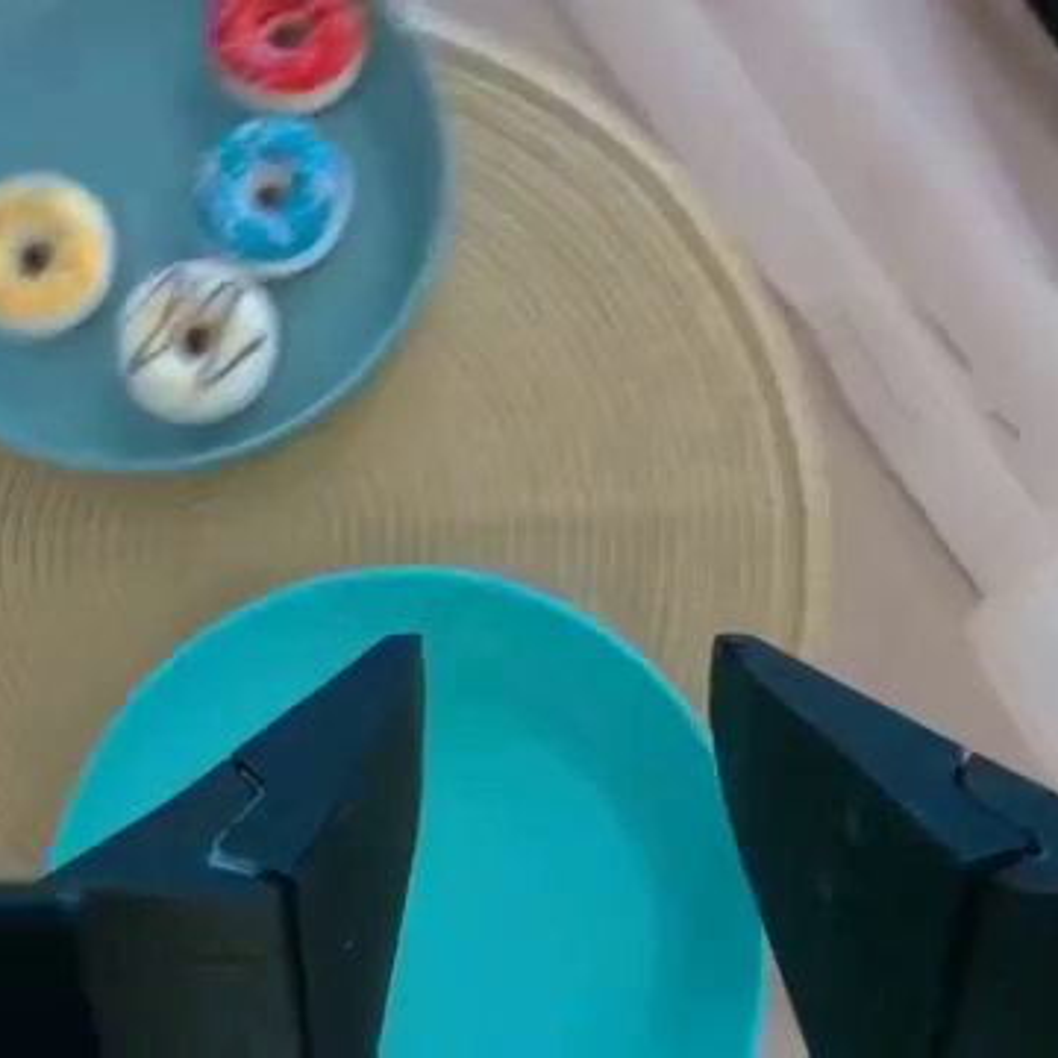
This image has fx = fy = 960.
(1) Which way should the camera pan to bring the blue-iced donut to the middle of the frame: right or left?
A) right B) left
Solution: B)
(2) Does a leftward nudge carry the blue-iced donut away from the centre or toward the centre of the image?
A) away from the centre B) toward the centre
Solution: A)
